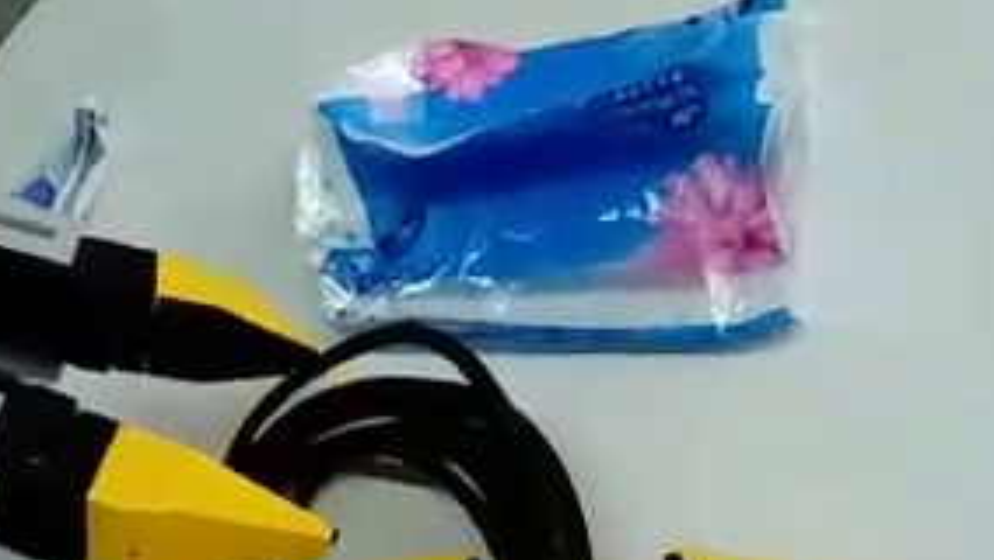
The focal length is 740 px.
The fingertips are 1.7 cm off the tabletop.
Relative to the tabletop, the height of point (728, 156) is 1.5 cm.
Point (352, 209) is 2.0 cm above the tabletop.
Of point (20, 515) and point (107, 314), point (20, 515) is higher.
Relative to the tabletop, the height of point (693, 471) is 0.0 cm.
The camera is 14.6 cm above the tabletop.
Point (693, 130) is 2.3 cm above the tabletop.
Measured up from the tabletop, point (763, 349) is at 0.0 cm.
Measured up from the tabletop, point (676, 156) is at 1.7 cm.
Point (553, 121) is 2.9 cm above the tabletop.
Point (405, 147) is 2.8 cm above the tabletop.
